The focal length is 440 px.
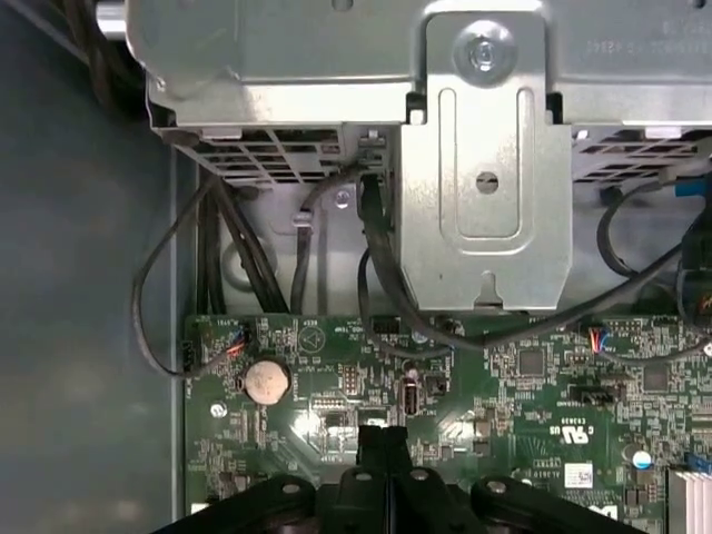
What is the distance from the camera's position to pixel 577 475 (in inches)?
8.03

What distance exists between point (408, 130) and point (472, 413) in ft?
0.456

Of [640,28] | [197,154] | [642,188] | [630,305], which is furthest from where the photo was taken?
[630,305]

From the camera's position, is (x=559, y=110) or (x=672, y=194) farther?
(x=672, y=194)

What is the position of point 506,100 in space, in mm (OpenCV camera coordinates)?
(43, -48, 124)

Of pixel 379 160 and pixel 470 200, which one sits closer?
pixel 470 200

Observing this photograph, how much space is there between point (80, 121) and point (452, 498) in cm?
14.7

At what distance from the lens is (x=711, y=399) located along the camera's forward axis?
0.667 ft

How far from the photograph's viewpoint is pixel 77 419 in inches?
5.15

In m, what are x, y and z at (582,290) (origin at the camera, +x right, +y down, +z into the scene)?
(0.113, 0.009, 0.217)

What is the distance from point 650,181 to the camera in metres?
0.202

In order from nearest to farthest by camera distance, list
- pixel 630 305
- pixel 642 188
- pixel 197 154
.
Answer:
pixel 197 154 < pixel 642 188 < pixel 630 305

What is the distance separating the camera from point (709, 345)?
20.3 cm

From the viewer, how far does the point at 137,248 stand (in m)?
0.169

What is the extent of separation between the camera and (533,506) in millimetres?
97

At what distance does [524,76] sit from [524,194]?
3.3cm

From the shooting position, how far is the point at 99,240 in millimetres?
143

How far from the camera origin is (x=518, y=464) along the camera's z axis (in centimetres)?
20.4

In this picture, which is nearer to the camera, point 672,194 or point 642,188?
point 642,188

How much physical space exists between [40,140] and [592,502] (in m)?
0.257

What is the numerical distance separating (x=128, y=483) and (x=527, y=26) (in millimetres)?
202

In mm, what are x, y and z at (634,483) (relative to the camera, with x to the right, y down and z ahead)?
(131, 99, 204)
